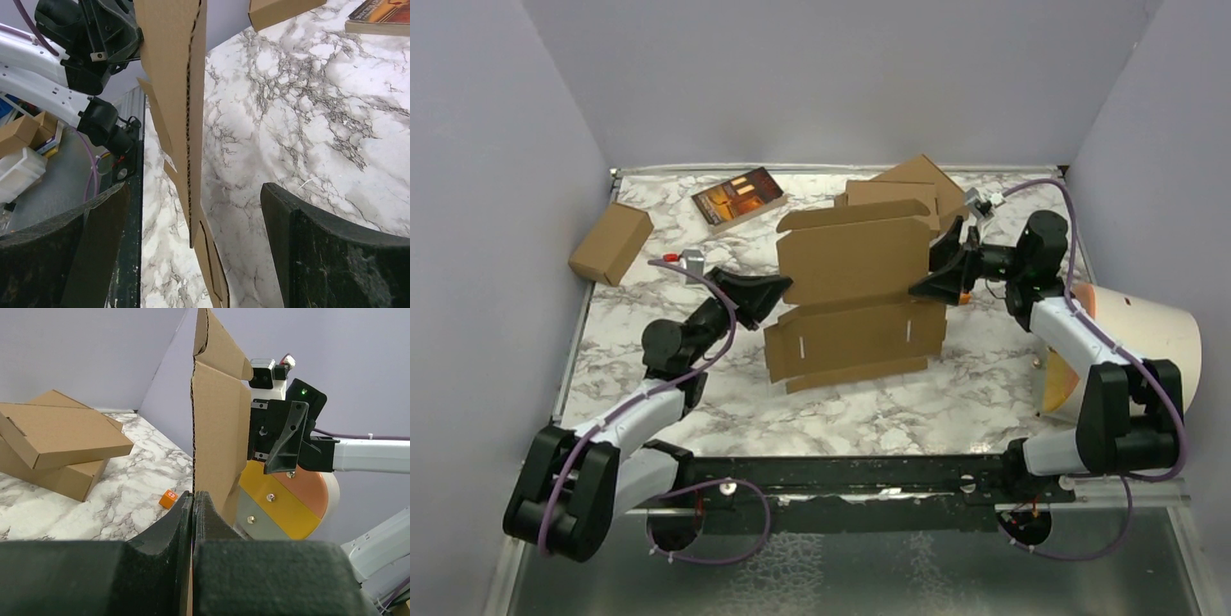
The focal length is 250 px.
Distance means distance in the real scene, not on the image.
(1) Work out how far the point at (325,362) is from the point at (63,353). Tell me briefly.
Solution: ~27 inches
(2) Find the distance between the small orange cube @ (168,498) and the camera. Answer in a sentence.
Solution: The small orange cube @ (168,498) sits about 22 inches away.
(3) If I'm looking through this camera, how far away is the point at (335,339)? Answer in a sentence.
Solution: It's 27 inches away.
(4) Could you check if the point at (36,481) is closer to the camera than 39 inches? Yes or no?
Solution: yes
